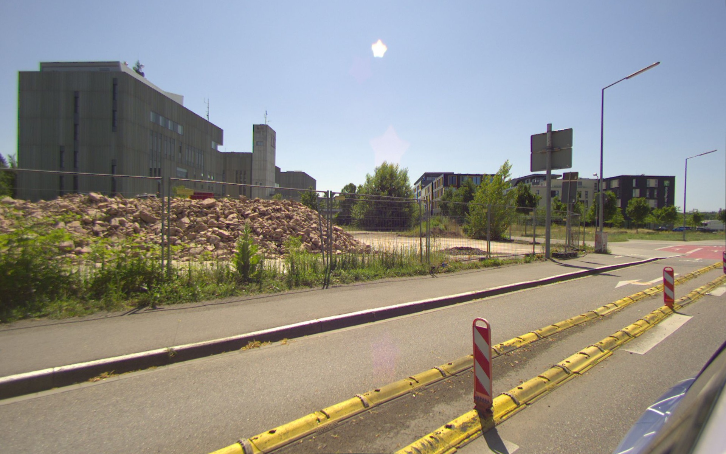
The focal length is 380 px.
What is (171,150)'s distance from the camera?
244ft

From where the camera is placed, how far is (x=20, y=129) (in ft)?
200

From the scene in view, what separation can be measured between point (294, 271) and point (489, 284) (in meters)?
4.51

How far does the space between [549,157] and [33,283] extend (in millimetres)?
15684

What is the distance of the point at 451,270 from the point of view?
10.9 m

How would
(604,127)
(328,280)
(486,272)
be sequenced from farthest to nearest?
(604,127)
(486,272)
(328,280)

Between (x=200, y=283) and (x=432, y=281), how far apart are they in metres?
5.13

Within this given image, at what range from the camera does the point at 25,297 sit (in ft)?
17.7

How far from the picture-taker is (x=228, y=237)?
13.7 meters

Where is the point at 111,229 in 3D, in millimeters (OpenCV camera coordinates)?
(-8649, 238, 13181)

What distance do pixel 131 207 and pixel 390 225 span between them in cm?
3381

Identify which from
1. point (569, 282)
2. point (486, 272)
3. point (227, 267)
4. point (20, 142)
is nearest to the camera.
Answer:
point (227, 267)

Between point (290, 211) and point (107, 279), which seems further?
point (290, 211)

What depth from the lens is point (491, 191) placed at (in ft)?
103

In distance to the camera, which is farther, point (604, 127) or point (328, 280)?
point (604, 127)

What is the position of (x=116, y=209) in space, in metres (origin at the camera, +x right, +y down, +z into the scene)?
(-9.02, -0.50, 13.99)

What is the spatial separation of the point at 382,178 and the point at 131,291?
141 feet

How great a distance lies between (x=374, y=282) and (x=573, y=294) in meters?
4.38

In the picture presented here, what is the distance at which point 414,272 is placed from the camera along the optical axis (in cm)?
991

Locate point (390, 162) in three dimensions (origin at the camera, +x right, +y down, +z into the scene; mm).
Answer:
(4485, -7862, 51351)

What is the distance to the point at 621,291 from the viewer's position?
859cm

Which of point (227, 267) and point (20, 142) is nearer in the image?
point (227, 267)

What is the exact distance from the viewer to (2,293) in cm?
528
